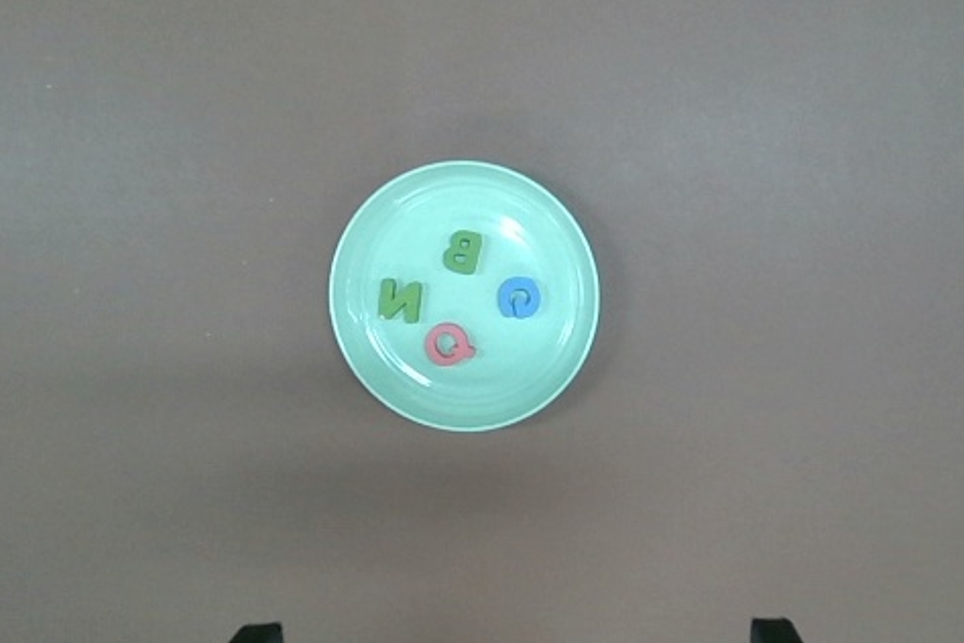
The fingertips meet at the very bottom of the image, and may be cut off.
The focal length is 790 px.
What distance along the pointing axis separates the jaws from the mint plate near column 525, row 381 (centimeters)? A rough figure will do.
=> About 44 centimetres
Is the robot's tool lined up with the mint plate near column 525, row 381, allowing 4.9 centimetres of error? (yes/no)
=> Yes
